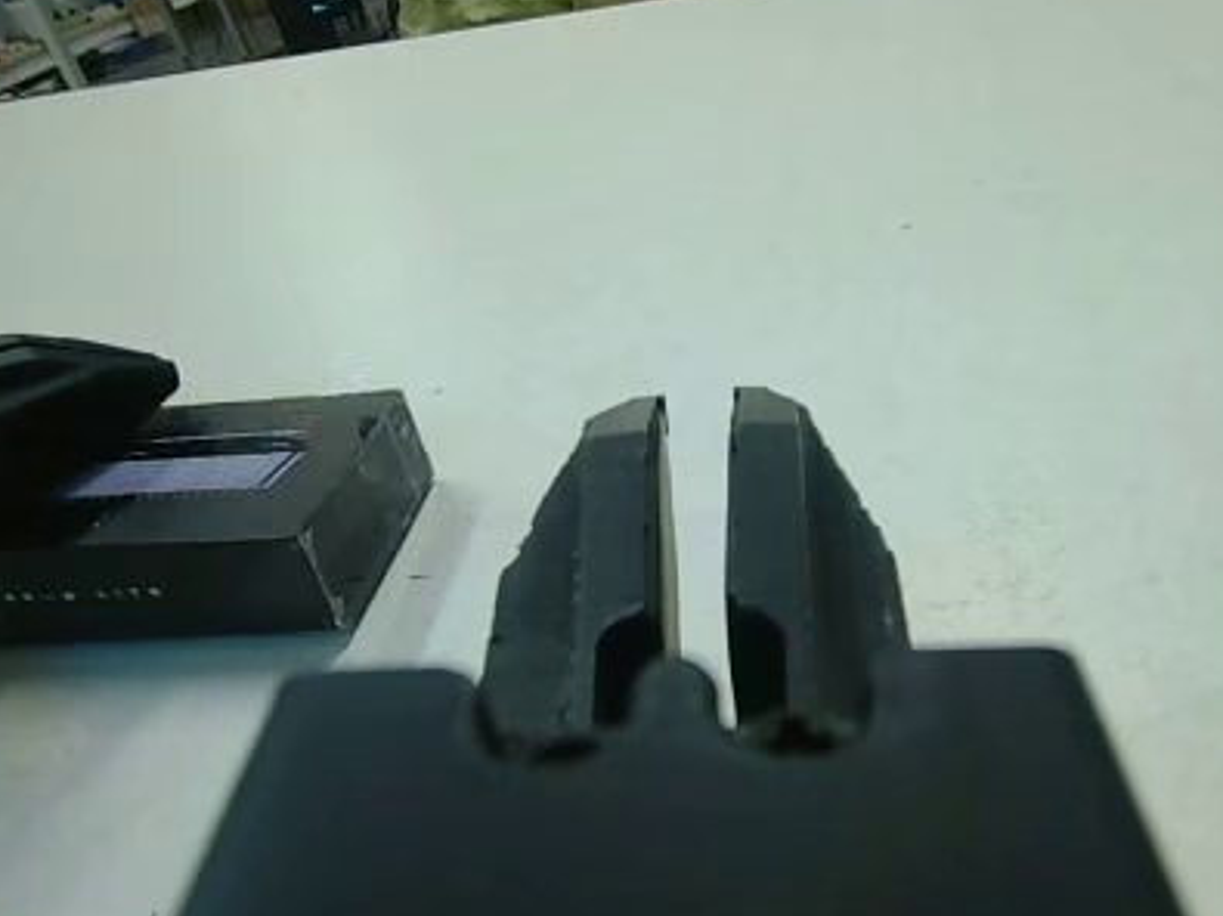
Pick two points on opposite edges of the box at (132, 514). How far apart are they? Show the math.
Actual size ≈ 4.4 cm
Opposite edges: (127, 446), (142, 638)
Apparent size = √((142 - 127)² + (638 - 446)²) = 193 px
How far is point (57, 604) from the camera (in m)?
0.193
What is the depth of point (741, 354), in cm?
25.2
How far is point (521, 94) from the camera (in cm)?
50.4
